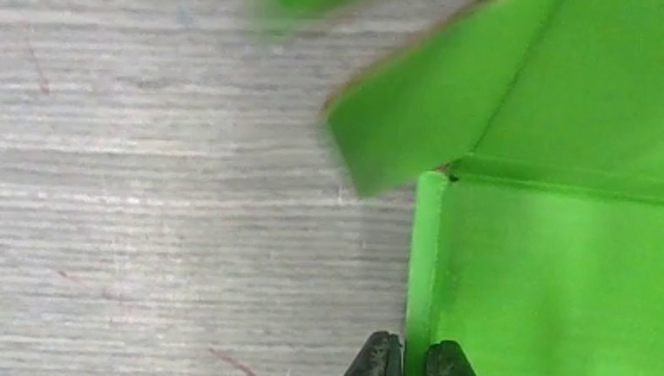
Is point column 77, row 119 less than 2.9 inches out from the lens?
no
Range to point column 121, row 224? (in inches)
6.5 inches
How far into the scene is point column 444, row 104, counting from the camera? (in inches)
4.6 inches
Any idea how far point column 77, row 119 is from point column 263, row 129? (in inches)
1.5 inches
What's the camera's distance to point column 426, row 205? (in inches)
5.3 inches
So how far away from us is point column 624, row 183 in this picture? (in inches)
5.6 inches
